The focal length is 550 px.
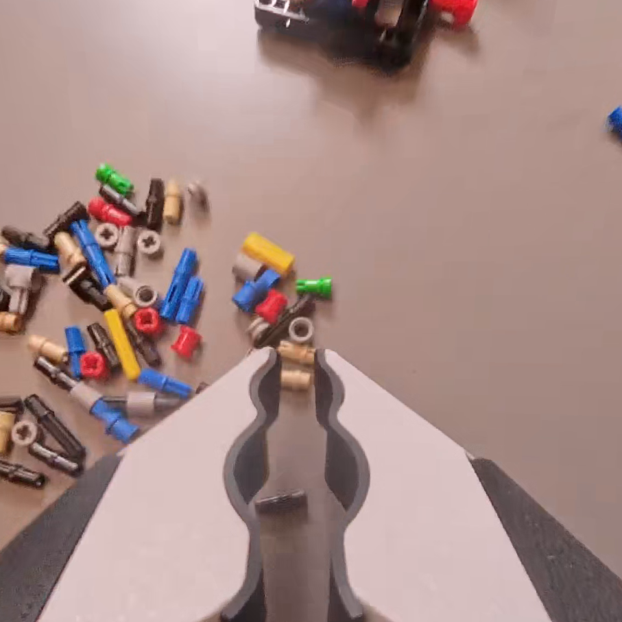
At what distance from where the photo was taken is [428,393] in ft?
0.57

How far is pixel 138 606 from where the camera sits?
0.210ft

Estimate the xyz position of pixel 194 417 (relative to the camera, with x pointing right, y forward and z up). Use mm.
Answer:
(-22, 104, -22)

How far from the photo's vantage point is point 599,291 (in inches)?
7.37

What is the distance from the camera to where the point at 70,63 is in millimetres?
208

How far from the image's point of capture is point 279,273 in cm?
18.0

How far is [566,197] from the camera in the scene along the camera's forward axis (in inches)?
7.80

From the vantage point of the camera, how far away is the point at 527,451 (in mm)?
169

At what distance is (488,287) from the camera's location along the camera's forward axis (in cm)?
18.7

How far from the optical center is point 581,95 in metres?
0.21

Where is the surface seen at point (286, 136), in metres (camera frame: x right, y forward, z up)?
(-0.008, 0.202, 0.056)
